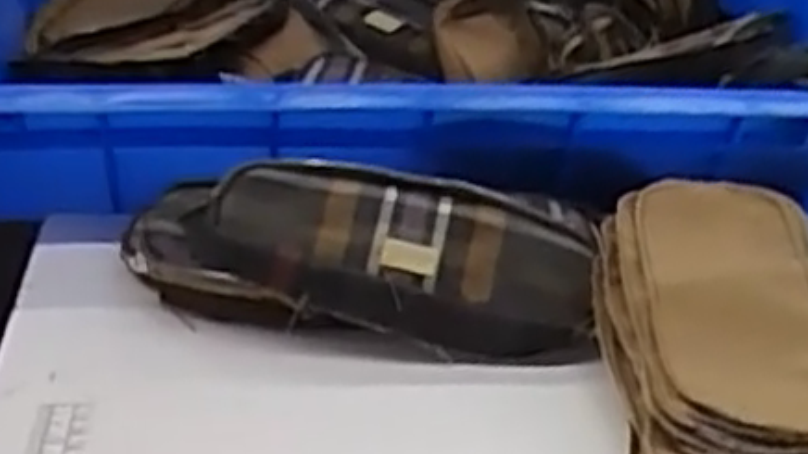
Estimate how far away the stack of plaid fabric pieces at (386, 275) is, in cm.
57.6
